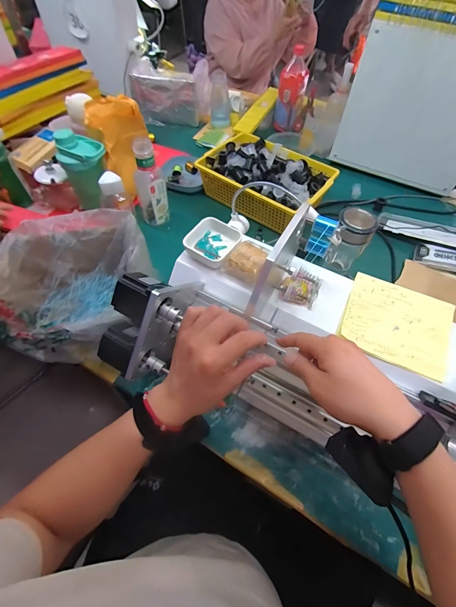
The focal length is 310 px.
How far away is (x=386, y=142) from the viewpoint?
889 millimetres

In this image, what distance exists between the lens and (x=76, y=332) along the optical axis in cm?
51.8

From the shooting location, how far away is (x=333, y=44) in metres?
1.952

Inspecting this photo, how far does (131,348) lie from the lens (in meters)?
0.421

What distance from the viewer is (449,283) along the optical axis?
0.709m

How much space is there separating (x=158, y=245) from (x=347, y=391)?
65.1 cm

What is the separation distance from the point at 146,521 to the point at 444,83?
1.174 meters

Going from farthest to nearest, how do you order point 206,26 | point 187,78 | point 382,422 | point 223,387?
point 206,26, point 187,78, point 223,387, point 382,422

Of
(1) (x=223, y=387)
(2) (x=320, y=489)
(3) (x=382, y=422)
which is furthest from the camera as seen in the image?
(2) (x=320, y=489)

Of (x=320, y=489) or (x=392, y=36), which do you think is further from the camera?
(x=392, y=36)

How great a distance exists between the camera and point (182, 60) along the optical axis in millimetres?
1441

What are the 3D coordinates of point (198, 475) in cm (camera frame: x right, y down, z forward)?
(-6.3, 36.6, 64.9)

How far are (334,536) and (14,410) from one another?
1.432m

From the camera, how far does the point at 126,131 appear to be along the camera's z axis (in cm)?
77.5

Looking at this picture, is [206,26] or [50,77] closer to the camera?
[50,77]

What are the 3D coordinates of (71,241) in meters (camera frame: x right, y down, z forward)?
(-0.283, -0.112, 0.554)

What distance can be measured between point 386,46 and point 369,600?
3.816 ft

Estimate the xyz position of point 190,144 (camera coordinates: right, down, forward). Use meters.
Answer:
(-0.157, -0.666, 1.278)

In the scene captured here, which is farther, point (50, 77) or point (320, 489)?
point (50, 77)

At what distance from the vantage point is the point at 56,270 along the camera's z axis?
58.8cm

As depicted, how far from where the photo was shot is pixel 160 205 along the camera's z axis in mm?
761

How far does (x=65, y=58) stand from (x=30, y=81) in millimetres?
150

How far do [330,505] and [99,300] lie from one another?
51.6 cm
